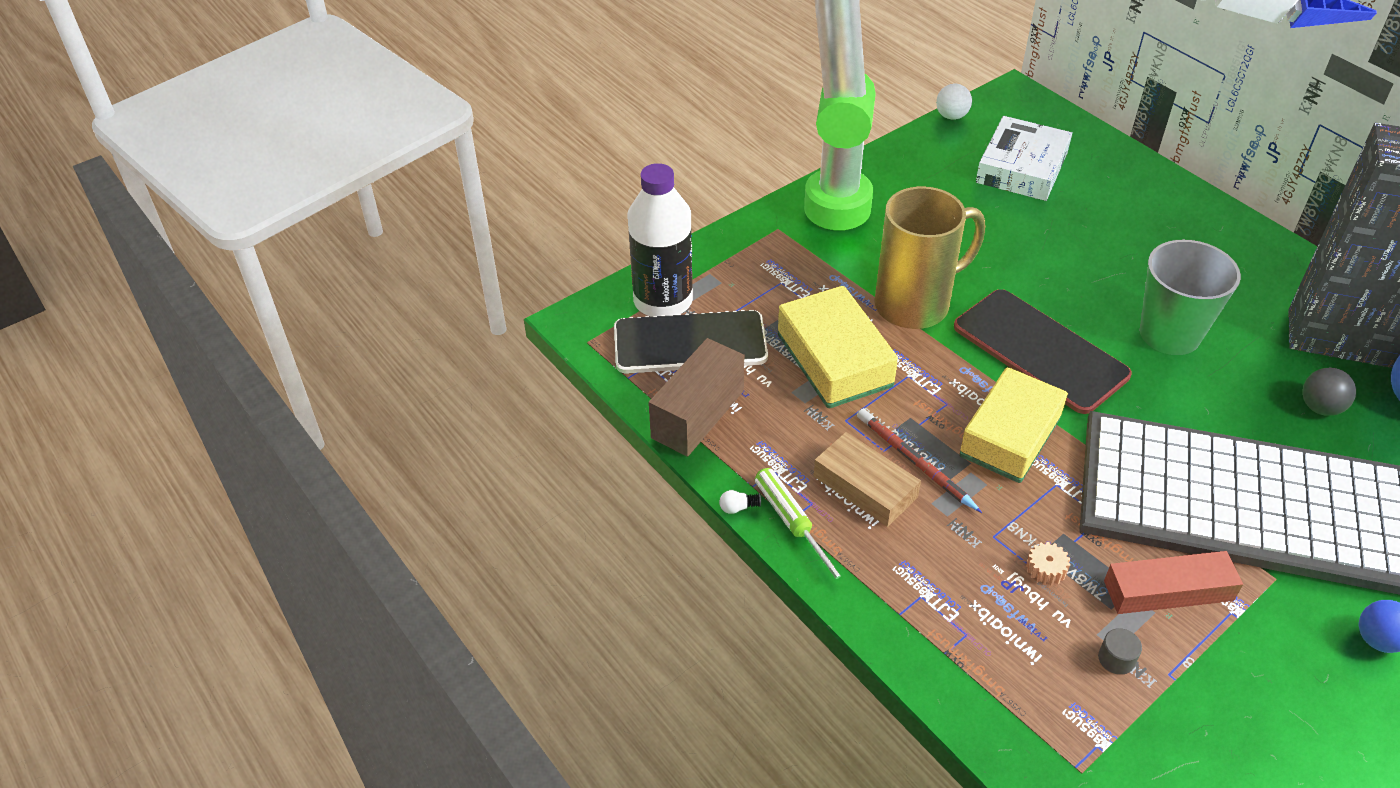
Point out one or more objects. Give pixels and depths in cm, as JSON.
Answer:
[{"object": "phone", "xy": [1043, 349], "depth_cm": 117.8}, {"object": "block", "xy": [867, 478], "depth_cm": 105.5}]

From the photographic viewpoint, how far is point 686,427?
42.32 inches

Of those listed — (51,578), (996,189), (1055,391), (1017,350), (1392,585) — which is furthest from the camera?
(51,578)

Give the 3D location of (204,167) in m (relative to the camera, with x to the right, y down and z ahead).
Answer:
(-0.714, -0.326, 1.808)

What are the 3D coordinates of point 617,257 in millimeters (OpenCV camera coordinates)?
(-155, -257, 2359)

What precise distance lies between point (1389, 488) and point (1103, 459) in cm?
23.4

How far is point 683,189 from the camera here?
8.182 feet

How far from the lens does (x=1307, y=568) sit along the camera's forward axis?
100.2cm

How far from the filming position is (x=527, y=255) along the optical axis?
7.761ft

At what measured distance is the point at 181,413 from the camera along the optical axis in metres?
2.105

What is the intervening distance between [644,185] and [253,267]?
850mm

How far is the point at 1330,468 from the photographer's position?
106.4 cm

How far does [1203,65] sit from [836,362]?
1.835ft

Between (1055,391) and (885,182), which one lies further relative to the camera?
(885,182)

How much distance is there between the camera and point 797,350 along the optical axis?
1165 mm

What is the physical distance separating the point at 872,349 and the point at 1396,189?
45.0 centimetres

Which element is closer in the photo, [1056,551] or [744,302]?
[1056,551]

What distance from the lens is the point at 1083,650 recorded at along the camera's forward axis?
0.968 m
